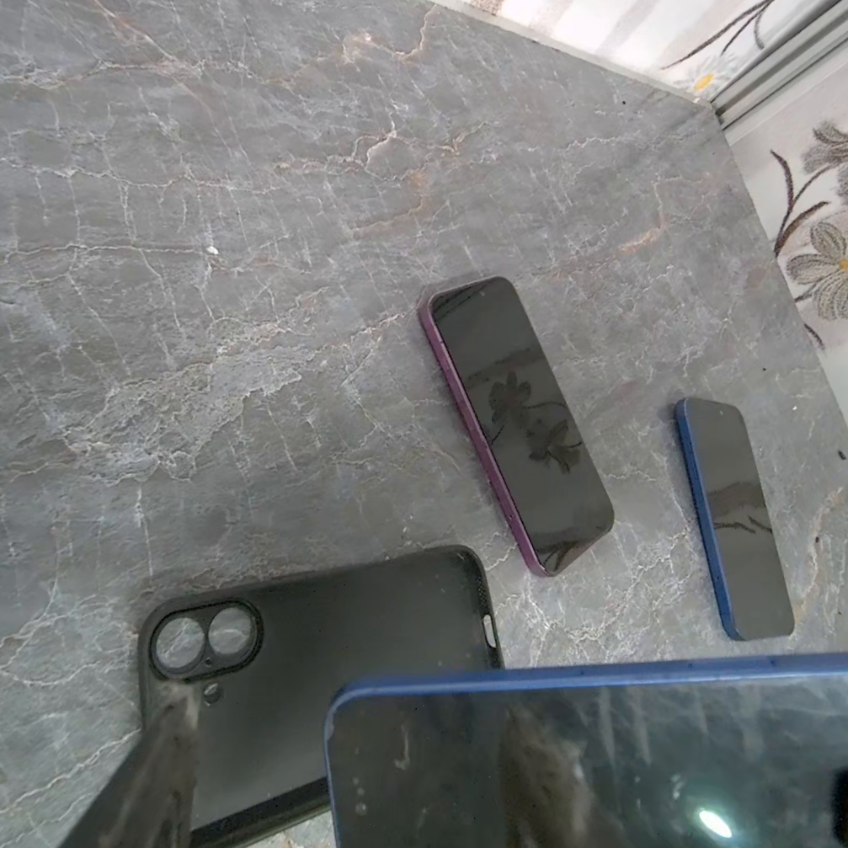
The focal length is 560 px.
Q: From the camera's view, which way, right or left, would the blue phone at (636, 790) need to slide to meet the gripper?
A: Left.
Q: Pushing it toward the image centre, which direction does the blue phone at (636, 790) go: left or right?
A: Left.
